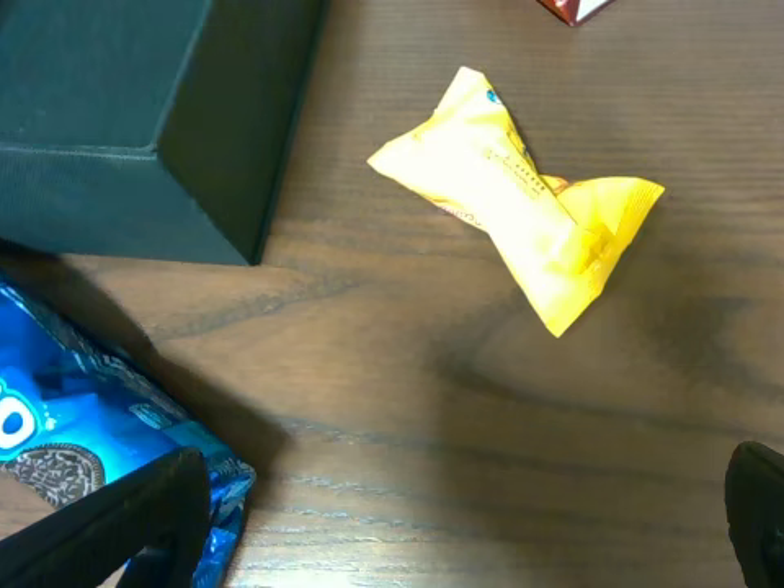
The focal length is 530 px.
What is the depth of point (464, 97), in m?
0.236
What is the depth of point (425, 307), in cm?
21.7
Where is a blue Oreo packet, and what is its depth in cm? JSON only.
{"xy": [48, 399], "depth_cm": 16.6}
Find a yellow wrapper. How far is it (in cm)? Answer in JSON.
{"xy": [559, 226], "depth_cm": 18.6}
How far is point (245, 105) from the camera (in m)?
0.208
